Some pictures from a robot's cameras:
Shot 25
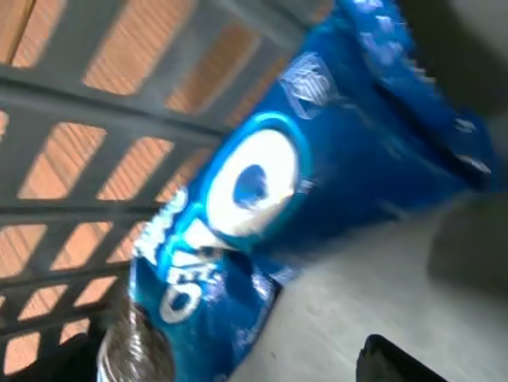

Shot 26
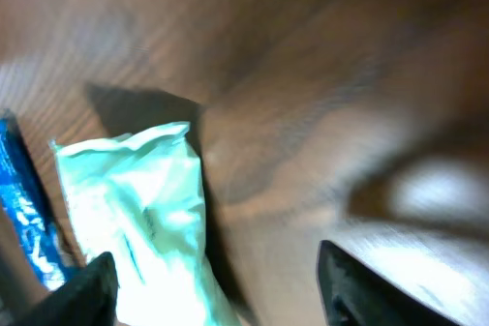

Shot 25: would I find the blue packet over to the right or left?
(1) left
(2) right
2
